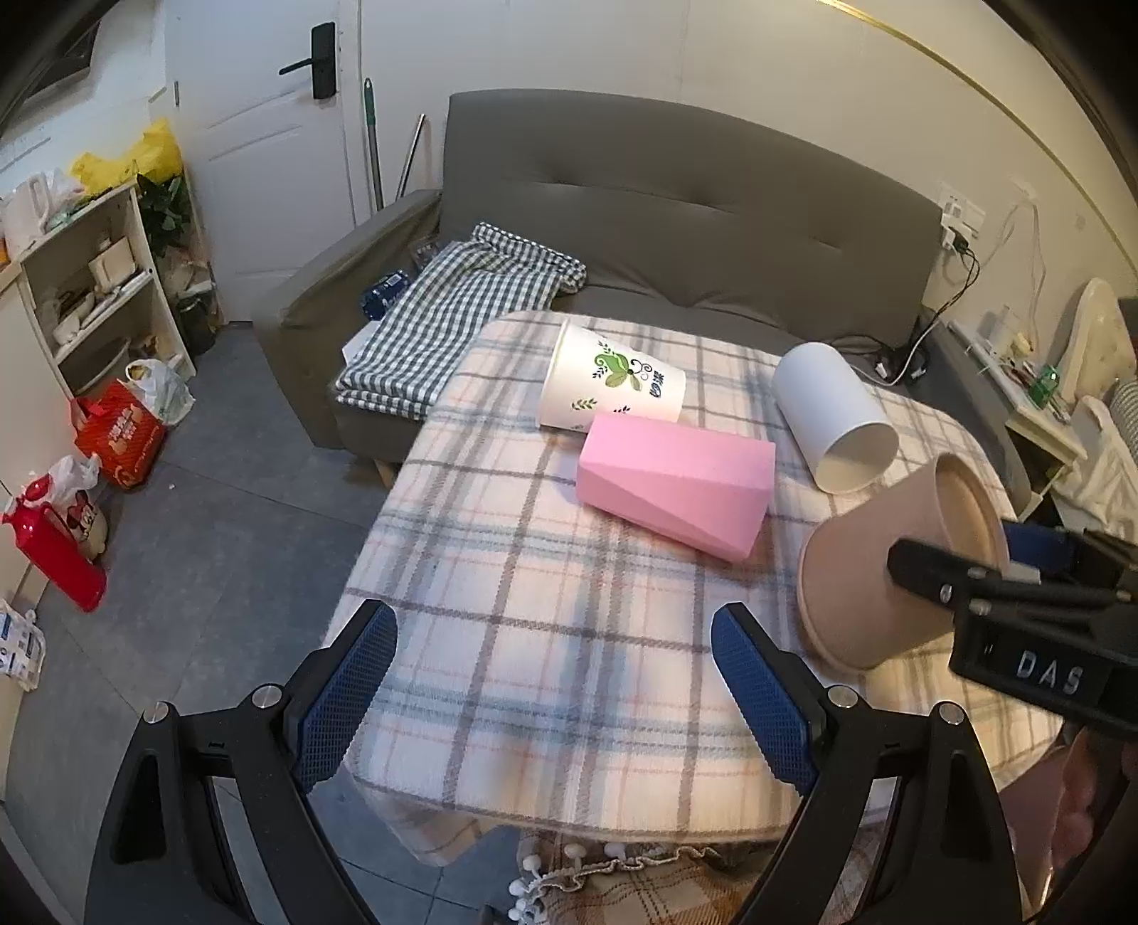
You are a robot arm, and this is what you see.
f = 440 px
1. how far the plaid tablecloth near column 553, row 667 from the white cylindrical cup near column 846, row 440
Roughly 25.3 centimetres.
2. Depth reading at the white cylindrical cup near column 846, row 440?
Roughly 26.3 centimetres.
